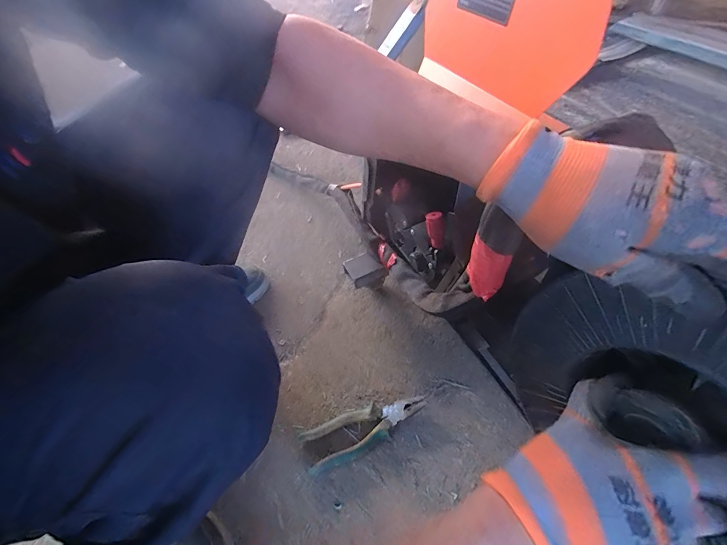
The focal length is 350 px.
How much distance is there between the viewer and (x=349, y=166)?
1.02 meters

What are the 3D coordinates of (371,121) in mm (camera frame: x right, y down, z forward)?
(6, -121, 277)

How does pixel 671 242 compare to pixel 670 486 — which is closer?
pixel 671 242

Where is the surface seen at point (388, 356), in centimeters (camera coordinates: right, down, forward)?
(4.4, 15.1, 62.5)

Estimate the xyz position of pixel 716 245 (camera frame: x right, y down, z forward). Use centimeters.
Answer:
(17.9, -1.4, 17.6)

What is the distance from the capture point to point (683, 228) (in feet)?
0.59

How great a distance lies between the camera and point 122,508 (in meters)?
0.17

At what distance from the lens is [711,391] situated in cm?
26.2

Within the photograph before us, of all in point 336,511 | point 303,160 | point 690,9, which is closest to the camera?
point 336,511

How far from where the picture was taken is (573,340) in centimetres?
29.6

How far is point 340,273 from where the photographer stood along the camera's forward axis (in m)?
0.76

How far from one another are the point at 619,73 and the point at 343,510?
173.9cm

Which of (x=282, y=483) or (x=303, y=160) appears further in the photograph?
(x=303, y=160)

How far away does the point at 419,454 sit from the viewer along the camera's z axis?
0.52 metres

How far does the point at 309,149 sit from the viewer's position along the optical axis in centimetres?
108.7

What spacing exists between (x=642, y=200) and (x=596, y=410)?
16.9 cm

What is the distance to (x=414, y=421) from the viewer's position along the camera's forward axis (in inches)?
21.64

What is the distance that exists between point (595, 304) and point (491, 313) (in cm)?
28.7

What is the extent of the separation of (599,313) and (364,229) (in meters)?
0.46

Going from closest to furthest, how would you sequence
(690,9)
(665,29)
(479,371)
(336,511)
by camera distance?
(336,511) → (479,371) → (665,29) → (690,9)

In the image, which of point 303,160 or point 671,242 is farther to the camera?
point 303,160

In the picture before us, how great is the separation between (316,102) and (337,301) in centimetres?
46.2

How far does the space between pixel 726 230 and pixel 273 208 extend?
0.87 m
